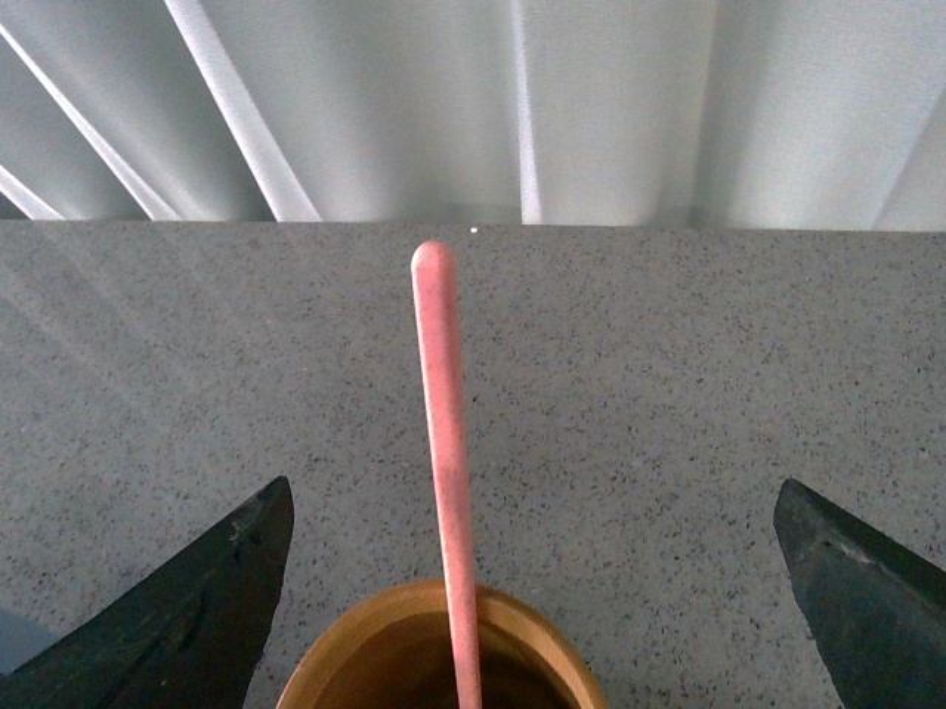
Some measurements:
Query: How far must the end effector move forward until its tips are level with the cup?
Result: 2.0 centimetres
Query: With depth held fixed, what translation aligns the gripper with the cup?
Result: 3.1 centimetres left and 7.7 centimetres down
